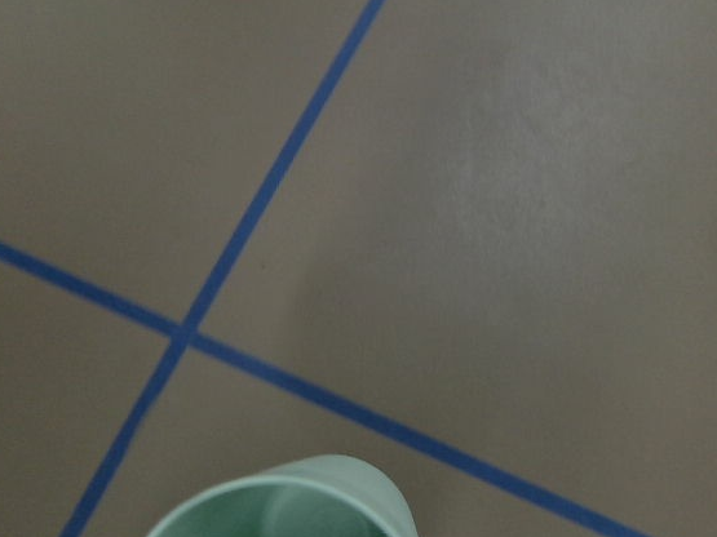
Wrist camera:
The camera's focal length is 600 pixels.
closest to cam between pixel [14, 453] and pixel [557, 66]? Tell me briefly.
From the camera's viewpoint, the closer of pixel [14, 453] and pixel [557, 66] is pixel [14, 453].

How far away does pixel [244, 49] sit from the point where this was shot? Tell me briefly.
Pixel [244, 49] sits 418mm from the camera.

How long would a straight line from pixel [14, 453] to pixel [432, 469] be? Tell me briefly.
Measured point to point, pixel [14, 453] and pixel [432, 469] are 230mm apart.

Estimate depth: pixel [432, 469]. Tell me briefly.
Along the camera's viewing axis, pixel [432, 469] is 322mm out.

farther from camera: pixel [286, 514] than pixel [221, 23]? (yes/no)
No

